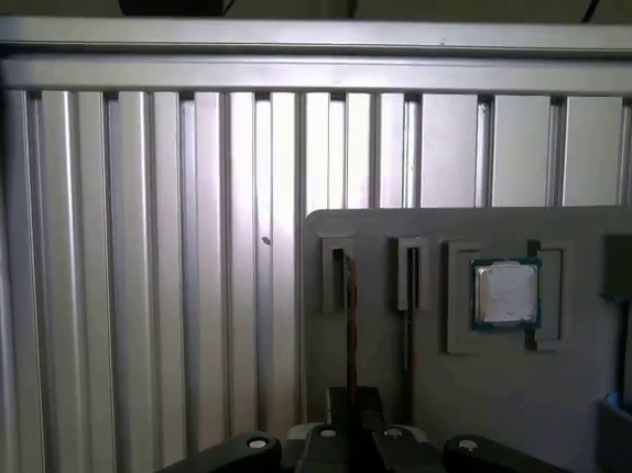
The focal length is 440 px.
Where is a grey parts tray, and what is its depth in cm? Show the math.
Pixel: (523, 387)
Endpoints: (304, 342), (618, 342)
Size in the image = 618 - 304 = 314 px
True size ≈ 17.1 cm
Depth = focal length * true size / size in the image = 440 * 17.1 / 314 = 24.0 cm
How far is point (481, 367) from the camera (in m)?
0.234
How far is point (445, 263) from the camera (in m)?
0.225
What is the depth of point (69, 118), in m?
0.227
